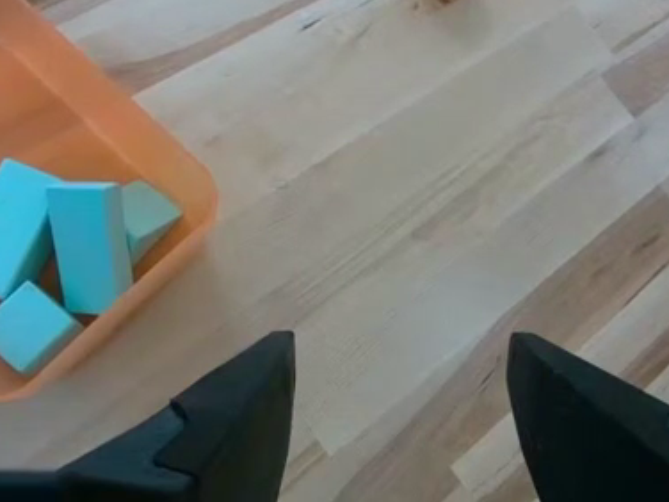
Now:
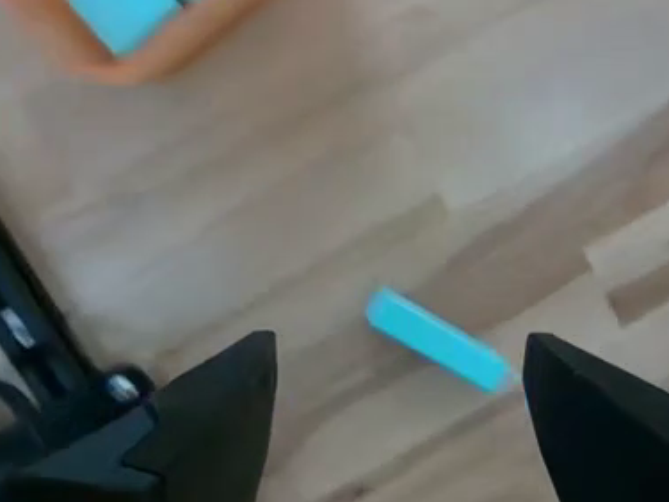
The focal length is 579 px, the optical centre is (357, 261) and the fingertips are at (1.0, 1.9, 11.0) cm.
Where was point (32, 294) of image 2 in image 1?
out of view
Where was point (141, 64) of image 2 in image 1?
[44, 375]
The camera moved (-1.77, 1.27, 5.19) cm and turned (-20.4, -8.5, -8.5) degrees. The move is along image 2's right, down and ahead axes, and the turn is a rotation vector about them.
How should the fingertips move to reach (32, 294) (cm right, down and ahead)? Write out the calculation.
In image 1: out of view, so can't triangulate
Estimated depth ≈ 24.0 cm
Right of the camera = (x - centre x) · depth / focal length = (32 - 357) · 24.0 / 579 = -13.5 cm
Down from the camera = (y - centre y) · depth / focal length = (294 - 261) · 24.0 / 579 = 1.4 cm
Offset = (right, down, depth) - fingertips = (-13.5, 1.4, 24.0) - (1.0, 1.9, 11.0) = (-14.5, -0.5, 13.0) cm
Between the fingers? no
